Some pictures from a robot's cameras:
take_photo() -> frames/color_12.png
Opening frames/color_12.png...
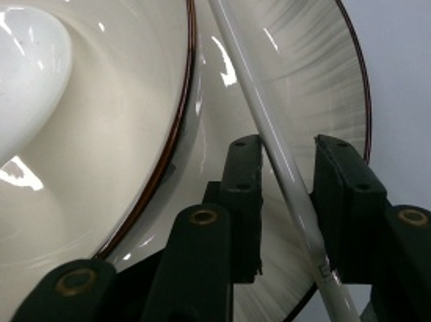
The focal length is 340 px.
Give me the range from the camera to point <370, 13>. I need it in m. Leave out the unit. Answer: 0.146
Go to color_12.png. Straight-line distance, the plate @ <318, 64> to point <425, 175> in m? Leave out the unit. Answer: 0.068
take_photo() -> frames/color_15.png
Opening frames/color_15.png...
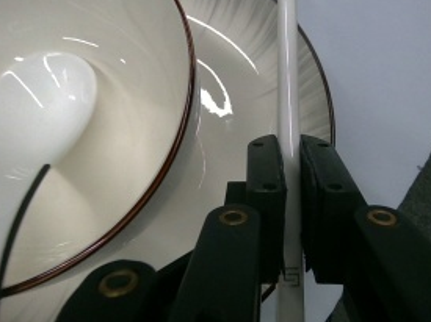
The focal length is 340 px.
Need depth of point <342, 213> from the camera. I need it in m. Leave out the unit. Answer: 0.074
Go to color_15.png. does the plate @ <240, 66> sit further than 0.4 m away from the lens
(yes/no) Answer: No
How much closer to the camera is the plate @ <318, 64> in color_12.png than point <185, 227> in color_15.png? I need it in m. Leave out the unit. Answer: 0.035
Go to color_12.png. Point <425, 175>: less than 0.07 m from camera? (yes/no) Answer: No
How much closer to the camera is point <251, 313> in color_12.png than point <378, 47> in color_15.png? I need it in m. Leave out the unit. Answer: 0.073
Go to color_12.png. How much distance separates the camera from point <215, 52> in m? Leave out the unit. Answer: 0.138
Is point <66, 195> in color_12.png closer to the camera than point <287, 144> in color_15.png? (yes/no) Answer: No
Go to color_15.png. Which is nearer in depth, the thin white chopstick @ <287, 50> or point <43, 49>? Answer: thin white chopstick @ <287, 50>
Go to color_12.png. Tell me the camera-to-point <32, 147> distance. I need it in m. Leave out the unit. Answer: 0.124
